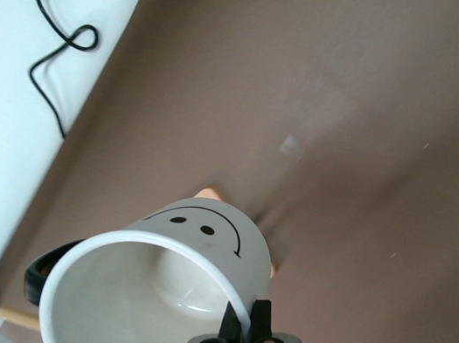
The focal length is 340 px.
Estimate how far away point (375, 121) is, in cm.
41.2
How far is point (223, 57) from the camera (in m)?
0.439
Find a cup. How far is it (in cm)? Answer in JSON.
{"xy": [152, 284], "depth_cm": 21.5}
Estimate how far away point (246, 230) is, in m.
0.198
